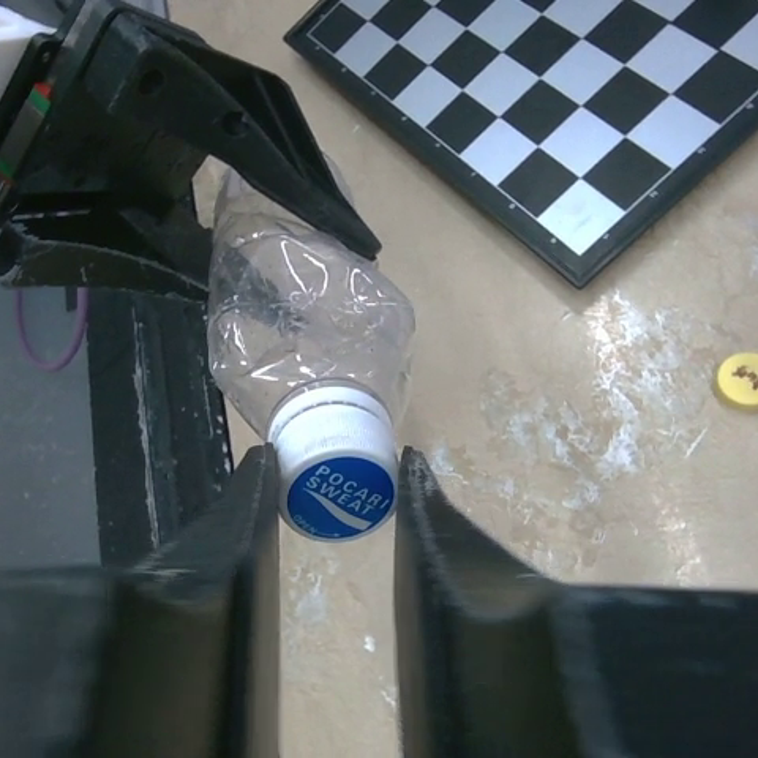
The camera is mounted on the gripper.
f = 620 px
Comparing closeness to the camera, which of these claims is a mistake: the bottle at (311, 330) is nearer or the yellow cap at (747, 378) is nearer?
The yellow cap is nearer

To keep a napkin apart from the chessboard at (572, 117), which side of the photo, right or left, should it be placed on?
Left

If a flashlight at the white cap at (332, 433) were aimed straight at the yellow cap at (747, 378), which way across the photo would its beam point, left or right?
Right

If the picture were mirrored vertically, on which side of the bottle at (311, 330) would the yellow cap at (747, 378) show up, left or right?
Right

A rangefinder aimed at the yellow cap at (747, 378) accidentally measured the bottle at (311, 330) instead. Is the resulting reading for the yellow cap at (747, 378) too high or too low?
Too low

